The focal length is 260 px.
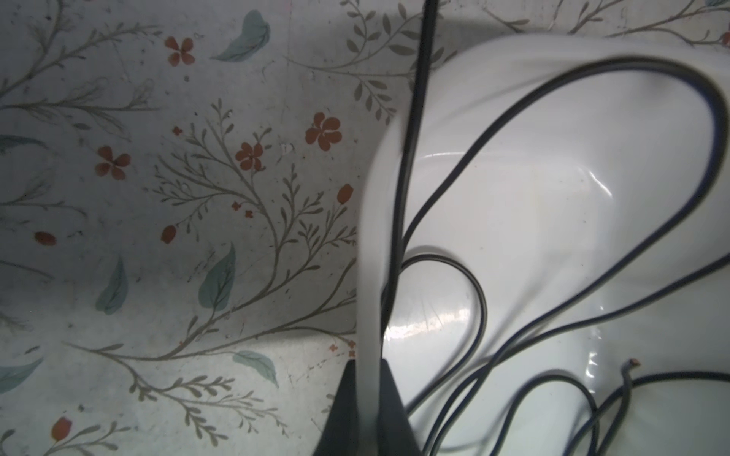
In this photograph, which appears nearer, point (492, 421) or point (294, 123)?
point (294, 123)

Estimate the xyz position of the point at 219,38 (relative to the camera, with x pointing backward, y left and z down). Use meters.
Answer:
(-0.114, 0.065, -0.079)

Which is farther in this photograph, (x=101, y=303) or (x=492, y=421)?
(x=492, y=421)

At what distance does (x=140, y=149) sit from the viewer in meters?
0.114

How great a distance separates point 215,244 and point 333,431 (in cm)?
9.5

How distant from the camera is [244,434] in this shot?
0.435 ft

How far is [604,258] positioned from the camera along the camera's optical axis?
0.131 metres

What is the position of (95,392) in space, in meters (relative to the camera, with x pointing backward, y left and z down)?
(-0.122, 0.129, 0.073)

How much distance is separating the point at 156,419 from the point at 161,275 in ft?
0.225

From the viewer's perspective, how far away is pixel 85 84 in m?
0.109

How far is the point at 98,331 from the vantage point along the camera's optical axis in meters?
0.119

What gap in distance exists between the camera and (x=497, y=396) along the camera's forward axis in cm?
14.0

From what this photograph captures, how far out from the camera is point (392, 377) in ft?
0.269

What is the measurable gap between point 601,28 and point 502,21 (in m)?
0.057

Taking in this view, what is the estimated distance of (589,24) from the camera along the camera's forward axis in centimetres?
13.5

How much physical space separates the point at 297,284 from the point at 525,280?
0.382 feet

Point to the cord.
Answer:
(411,130)

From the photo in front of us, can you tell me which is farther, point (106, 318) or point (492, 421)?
point (492, 421)
